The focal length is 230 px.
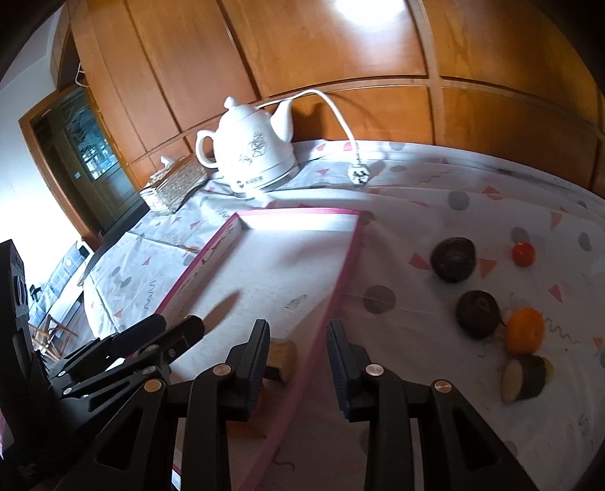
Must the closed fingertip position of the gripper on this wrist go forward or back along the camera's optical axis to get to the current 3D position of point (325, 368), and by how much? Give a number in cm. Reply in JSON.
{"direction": "forward", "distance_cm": 3.9}

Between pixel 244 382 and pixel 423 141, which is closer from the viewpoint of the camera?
pixel 244 382

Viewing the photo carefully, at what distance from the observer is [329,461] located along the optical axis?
11.5 centimetres

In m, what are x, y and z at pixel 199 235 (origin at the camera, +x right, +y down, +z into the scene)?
(-0.173, -0.049, 0.383)

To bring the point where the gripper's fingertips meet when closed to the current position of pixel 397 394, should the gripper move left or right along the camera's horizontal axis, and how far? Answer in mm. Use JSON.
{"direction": "right", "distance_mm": 32}

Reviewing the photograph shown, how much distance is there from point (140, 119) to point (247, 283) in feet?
3.231

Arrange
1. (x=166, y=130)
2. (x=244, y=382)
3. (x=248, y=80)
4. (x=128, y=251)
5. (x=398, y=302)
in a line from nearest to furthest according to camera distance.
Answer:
(x=244, y=382) → (x=398, y=302) → (x=248, y=80) → (x=128, y=251) → (x=166, y=130)

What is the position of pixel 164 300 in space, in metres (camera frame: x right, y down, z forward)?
(-0.155, 0.043, 0.239)

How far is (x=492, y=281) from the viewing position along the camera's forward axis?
171mm

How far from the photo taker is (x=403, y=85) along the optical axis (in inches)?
11.29

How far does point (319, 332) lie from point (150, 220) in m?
0.634

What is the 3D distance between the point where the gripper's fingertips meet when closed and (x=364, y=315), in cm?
8.3

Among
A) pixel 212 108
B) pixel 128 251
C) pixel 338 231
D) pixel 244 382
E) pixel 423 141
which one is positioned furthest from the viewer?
pixel 212 108

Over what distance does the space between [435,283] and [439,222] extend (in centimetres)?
9.3

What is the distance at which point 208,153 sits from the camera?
67.4 cm

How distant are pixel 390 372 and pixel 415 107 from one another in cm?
43.3

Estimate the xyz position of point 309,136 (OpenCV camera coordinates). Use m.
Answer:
(0.026, -0.284, 0.463)

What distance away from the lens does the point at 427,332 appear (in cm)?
16.2

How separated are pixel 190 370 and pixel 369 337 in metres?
0.171

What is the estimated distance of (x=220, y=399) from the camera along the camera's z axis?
6.3cm

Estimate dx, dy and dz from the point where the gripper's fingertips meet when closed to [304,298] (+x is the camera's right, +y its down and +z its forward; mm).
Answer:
(6, -4, 90)

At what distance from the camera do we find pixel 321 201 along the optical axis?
32.1 cm

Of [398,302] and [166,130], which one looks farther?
[166,130]

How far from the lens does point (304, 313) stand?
8.17 inches

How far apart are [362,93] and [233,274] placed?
1.282ft

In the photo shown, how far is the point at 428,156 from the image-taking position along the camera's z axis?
33.4cm

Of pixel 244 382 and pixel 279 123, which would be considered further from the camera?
pixel 279 123
